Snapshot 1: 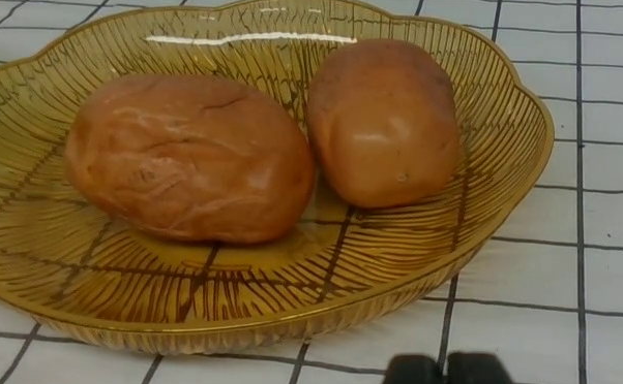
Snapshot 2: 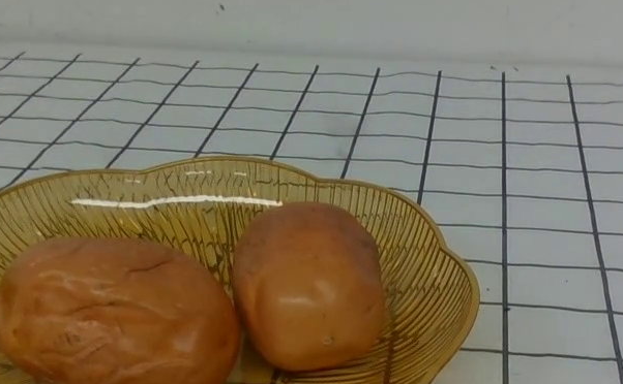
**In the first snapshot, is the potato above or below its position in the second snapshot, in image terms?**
above

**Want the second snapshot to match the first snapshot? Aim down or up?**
down

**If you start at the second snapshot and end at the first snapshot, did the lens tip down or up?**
down

